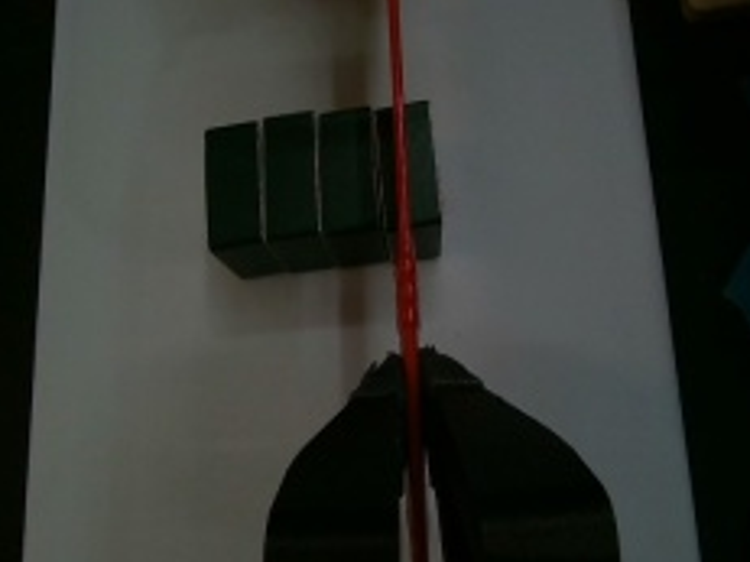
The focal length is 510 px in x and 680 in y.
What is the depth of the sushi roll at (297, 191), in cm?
18.9
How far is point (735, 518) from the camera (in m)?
0.189
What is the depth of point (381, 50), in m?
0.233
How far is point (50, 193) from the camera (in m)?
0.235
